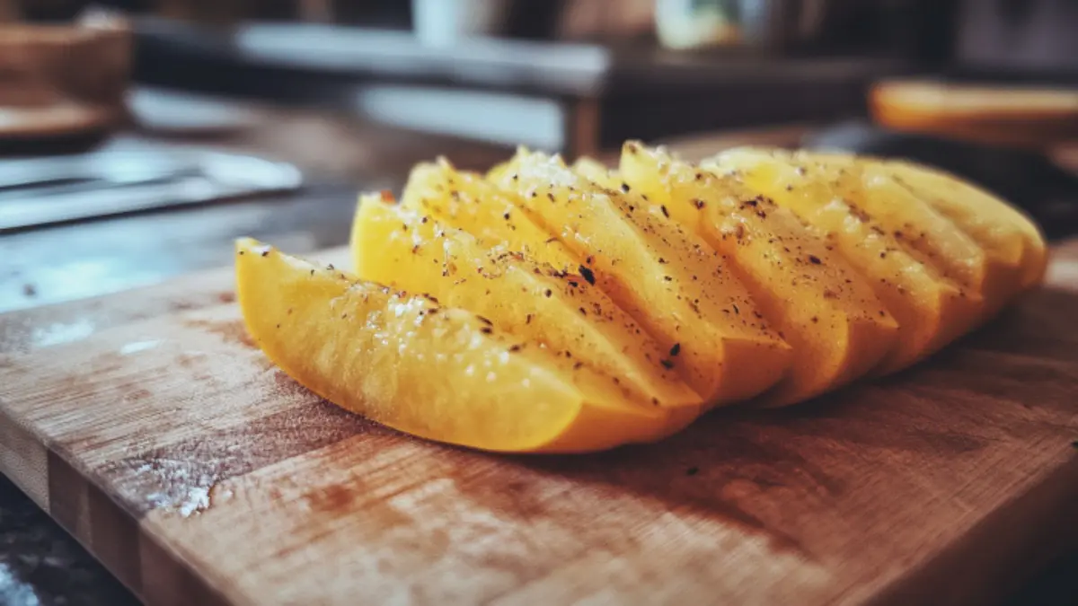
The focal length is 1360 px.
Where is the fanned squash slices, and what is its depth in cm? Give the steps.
Location: (631, 290)
Endpoints: (249, 329), (1045, 251)
Size in pixels = sqrt((1045 - 249)**2 + (329 - 251)**2) = 800 px
Physical size ~ 15.3 cm
Distance = focal length * physical size / size in pixels = 1360 * 15.3 / 800 = 26.0 cm
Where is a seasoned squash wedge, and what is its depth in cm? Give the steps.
Location: (427, 364)
Endpoints: (239, 296), (653, 439)
Size in pixels = sqrt((653 - 239)**2 + (439 - 296)**2) = 438 px
Physical size ~ 7.9 cm
Distance = focal length * physical size / size in pixels = 1360 * 7.9 / 438 = 24.5 cm
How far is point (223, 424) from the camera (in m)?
0.248
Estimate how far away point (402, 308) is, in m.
0.253
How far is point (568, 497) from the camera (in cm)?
22.8
